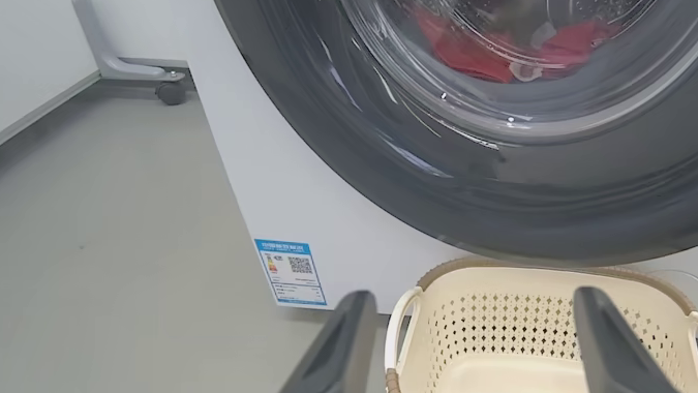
Q1. Depth to the spot at [655, 23], please.
[1] 11.8 centimetres
[2] 21.1 centimetres
[3] 6.6 centimetres
[4] 37.7 centimetres
A1. 4

Q2. What distance separates the spot at [161, 362] from the camera?
[1] 65.3 centimetres
[2] 99.5 centimetres
A2. 1

Q3. From this vantage point, how far off is the spot at [99, 37]?
[1] 271.7 centimetres
[2] 124.2 centimetres
A3. 2

Q4. Find the distance between the spot at [234, 126] and the camera.
[1] 11.5 centimetres
[2] 24.7 centimetres
[3] 114.2 centimetres
[4] 53.1 centimetres
A4. 4

Q5. Tell me the distance from the viewpoint to the spot at [640, 175].
[1] 37.0 centimetres
[2] 10.9 centimetres
[3] 20.1 centimetres
A5. 1

Q6. Next, the distance between the spot at [99, 37] and the spot at [655, 23].
[1] 167.3 centimetres
[2] 116.6 centimetres
A6. 2

Q7. Farther one, the spot at [220, 197] or the spot at [268, 378]?
[1] the spot at [220, 197]
[2] the spot at [268, 378]
A7. 1

